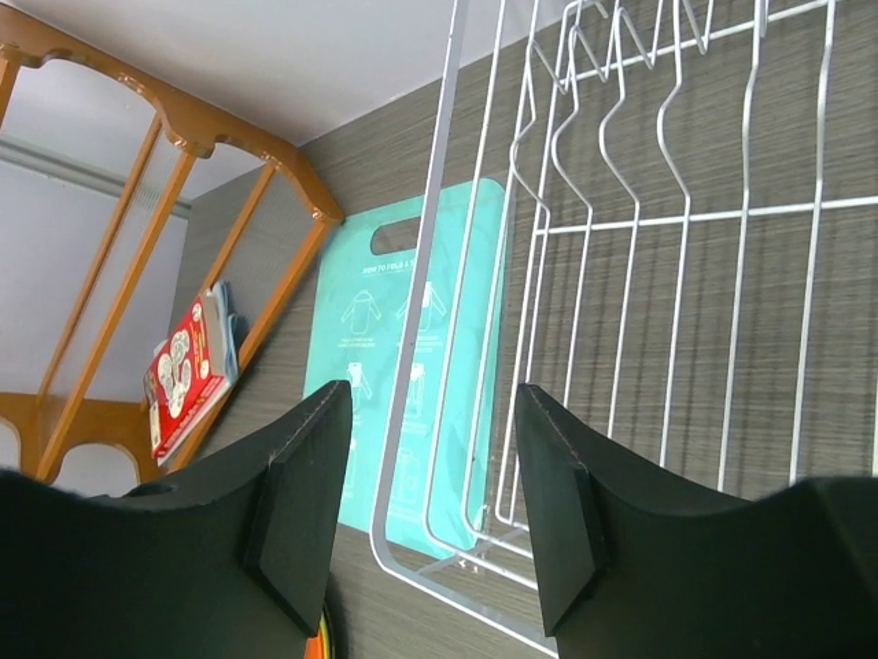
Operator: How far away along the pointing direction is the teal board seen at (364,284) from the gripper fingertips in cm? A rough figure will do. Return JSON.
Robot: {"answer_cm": 29}
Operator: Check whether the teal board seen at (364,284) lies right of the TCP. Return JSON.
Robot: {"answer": false}
